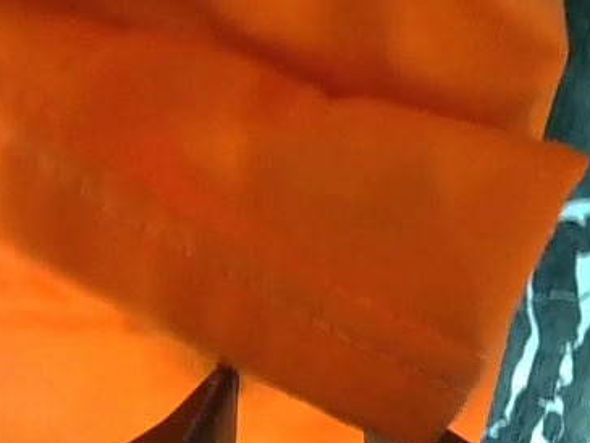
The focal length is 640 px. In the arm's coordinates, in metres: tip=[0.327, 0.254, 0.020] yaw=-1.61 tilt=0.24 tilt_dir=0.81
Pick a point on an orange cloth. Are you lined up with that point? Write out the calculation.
Orange cloth: pixel (193, 139)
Where the gripper would land: (297, 386)
Offset right in the image ≈ -0.010 m
Offset up in the image ≈ 0.072 m
Image right, in the arm's axes = (cos(yaw), sin(yaw)) = (cos(-1.61), sin(-1.61)) = (-0.039, -0.999)
Image up, in the arm's axes = (-sin(yaw), cos(yaw)) = (0.999, -0.039)
Move = offset right × image right + offset up × image up = -0.010 × (-0.039, -0.999) + 0.072 × (0.999, -0.039) = (0.072, 0.007) m
Goal = tip + move = (0.327, 0.254) + (0.072, 0.007) = (0.399, 0.261) m
Distance to move = √(0.072² + 0.007²) = 0.072 m
Lined up (within 0.02 m)? 0.072 ≥ 0.02, so no
